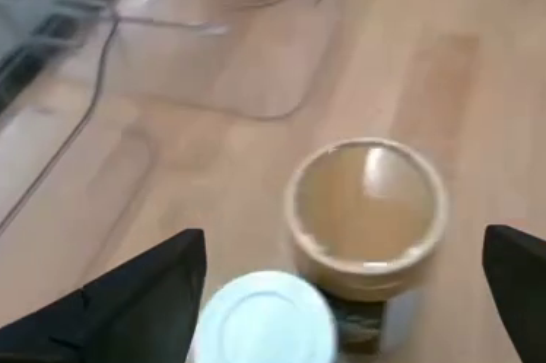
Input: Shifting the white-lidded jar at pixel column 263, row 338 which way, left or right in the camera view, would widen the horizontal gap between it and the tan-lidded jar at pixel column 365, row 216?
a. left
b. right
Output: a
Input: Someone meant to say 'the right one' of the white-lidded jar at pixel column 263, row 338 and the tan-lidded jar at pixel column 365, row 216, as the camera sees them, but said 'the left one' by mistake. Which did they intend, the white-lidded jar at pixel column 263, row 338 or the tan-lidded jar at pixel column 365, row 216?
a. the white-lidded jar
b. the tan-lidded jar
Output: b
